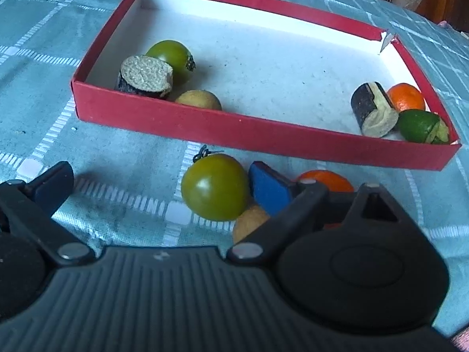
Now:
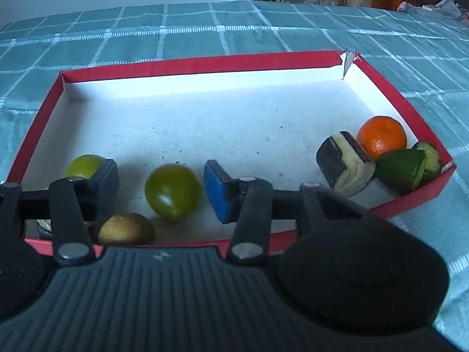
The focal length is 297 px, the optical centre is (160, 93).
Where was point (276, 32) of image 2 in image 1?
[327, 2]
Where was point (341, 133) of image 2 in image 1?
[375, 83]
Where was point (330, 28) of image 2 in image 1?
[374, 14]
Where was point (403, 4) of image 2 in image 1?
[443, 22]
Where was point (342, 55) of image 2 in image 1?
[383, 34]
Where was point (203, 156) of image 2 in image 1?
[259, 73]
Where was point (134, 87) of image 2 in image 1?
[203, 7]
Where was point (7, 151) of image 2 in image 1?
[76, 36]
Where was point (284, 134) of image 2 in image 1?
[326, 77]
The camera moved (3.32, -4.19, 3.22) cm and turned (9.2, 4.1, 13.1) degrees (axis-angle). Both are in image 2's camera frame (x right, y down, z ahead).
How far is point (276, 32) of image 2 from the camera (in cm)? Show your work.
In image 1: (327, 2)
Lens distortion: too large to triangulate
Depth by eye ≈ 43.8 cm
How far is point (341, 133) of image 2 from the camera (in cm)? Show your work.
In image 1: (375, 83)
Lens distortion: too large to triangulate
Depth by eye ≈ 17.8 cm
